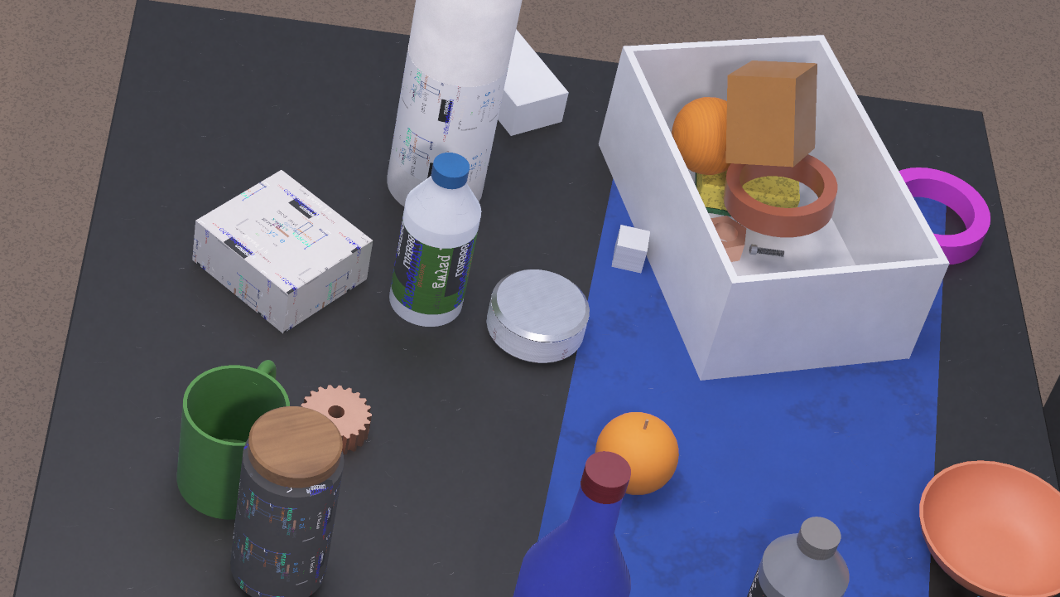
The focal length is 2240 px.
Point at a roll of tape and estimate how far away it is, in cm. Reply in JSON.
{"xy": [781, 216], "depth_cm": 196.2}
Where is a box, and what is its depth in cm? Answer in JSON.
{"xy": [281, 250], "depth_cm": 187.7}
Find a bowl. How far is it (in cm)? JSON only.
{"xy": [994, 529], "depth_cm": 185.3}
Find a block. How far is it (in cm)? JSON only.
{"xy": [771, 113], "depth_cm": 193.3}
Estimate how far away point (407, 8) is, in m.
3.245
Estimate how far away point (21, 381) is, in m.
2.642
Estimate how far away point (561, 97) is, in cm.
209.9
